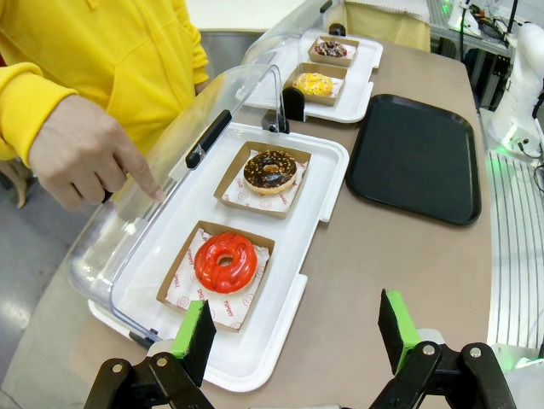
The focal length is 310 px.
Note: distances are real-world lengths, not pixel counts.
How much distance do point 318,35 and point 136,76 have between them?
720mm

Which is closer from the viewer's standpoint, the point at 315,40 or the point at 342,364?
the point at 342,364

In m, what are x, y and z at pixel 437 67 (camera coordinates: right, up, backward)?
(0.519, 0.439, -0.811)

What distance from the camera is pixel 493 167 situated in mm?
725

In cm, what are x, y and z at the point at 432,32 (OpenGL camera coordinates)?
(90.7, 100.1, -140.5)

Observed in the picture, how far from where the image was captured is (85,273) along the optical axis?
0.278 m

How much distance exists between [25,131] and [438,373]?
0.332m

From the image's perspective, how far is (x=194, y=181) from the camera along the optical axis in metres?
0.572

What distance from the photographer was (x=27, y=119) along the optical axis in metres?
0.210

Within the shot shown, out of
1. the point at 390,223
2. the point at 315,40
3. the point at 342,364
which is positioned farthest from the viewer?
the point at 315,40

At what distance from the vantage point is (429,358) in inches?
3.24

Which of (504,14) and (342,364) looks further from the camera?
(504,14)

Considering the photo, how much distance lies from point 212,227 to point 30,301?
1.823 meters

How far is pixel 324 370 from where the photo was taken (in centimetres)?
35.6

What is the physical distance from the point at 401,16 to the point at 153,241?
1.484 m

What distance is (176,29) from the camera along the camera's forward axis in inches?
19.20

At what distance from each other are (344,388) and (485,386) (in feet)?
1.080

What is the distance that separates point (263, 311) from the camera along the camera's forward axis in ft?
1.343

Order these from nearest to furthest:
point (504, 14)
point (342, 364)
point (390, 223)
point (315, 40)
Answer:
point (342, 364), point (390, 223), point (315, 40), point (504, 14)

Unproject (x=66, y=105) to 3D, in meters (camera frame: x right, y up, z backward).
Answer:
(-0.187, 0.092, -0.227)

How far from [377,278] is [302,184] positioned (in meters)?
0.204

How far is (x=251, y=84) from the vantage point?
0.433 meters

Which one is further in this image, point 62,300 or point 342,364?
point 62,300
